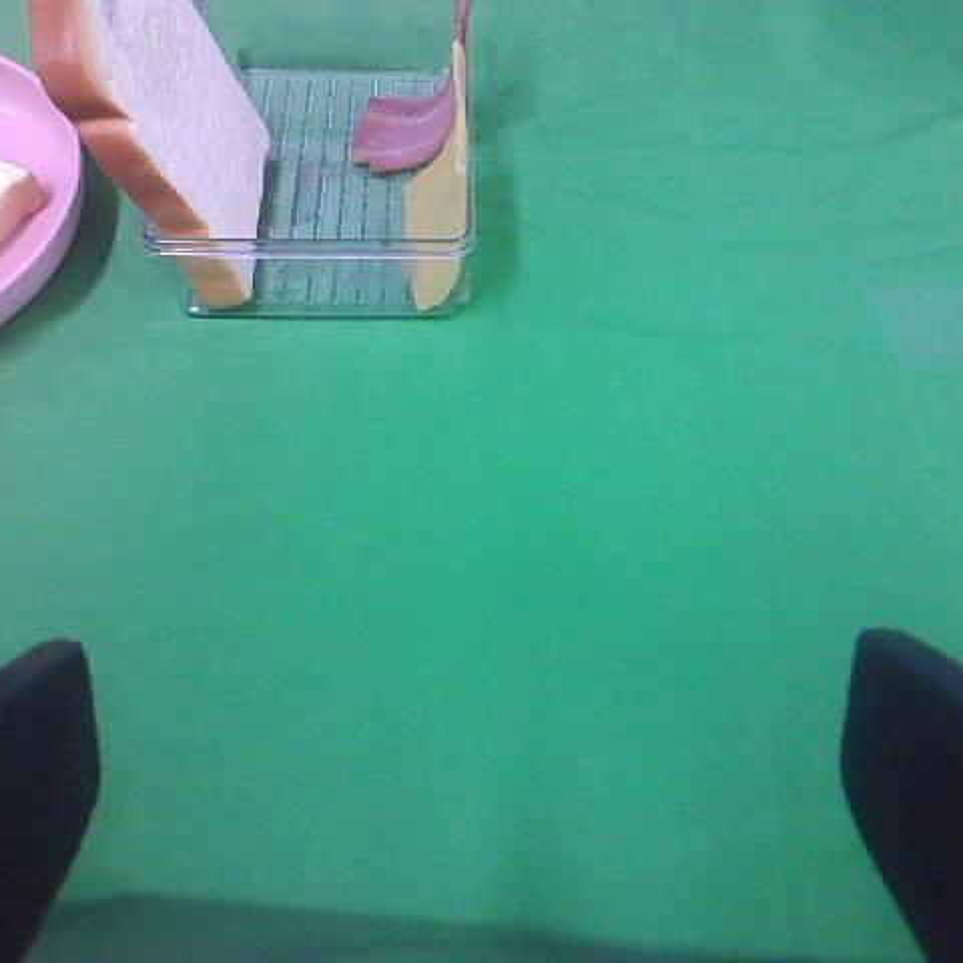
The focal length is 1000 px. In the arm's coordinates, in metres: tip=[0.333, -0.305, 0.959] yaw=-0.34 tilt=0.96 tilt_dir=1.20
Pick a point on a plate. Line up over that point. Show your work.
Plate: pixel (39, 239)
Going straight down, the gripper lands at: (409, 960)
Gap right in the image ≈ -0.168 m
Gap up in the image ≈ 0.281 m
Image right, in the arm's axes = (cos(yaw), sin(yaw)) = (cos(-0.34), sin(-0.34)) = (0.943, -0.333)
Image up, in the arm's axes = (-sin(yaw), cos(yaw)) = (0.333, 0.943)
Move = gap right × image right + gap up × image up = -0.168 × (0.943, -0.333) + 0.281 × (0.333, 0.943) = (-0.065, 0.321) m
New position = tip + move = (0.333, -0.305) + (-0.065, 0.321) = (0.268, 0.016) m
Length of the move = √((-0.065)² + 0.321²) = 0.328 m
Lined up already (within 0.02 m)? 0.328 ≥ 0.02, so no
